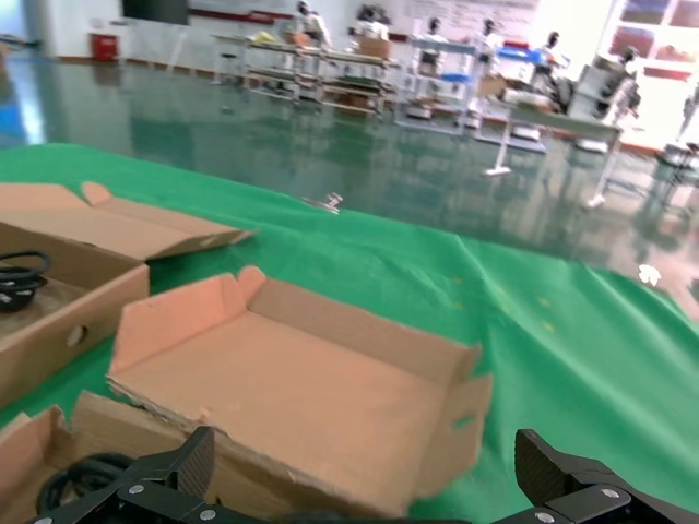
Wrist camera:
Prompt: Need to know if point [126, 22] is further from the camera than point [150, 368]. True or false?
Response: true

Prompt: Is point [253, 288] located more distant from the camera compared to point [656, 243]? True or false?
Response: false

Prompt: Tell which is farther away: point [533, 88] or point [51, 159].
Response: point [533, 88]

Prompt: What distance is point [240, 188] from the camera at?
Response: about 30.1 in

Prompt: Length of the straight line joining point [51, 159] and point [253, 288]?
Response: about 23.2 in

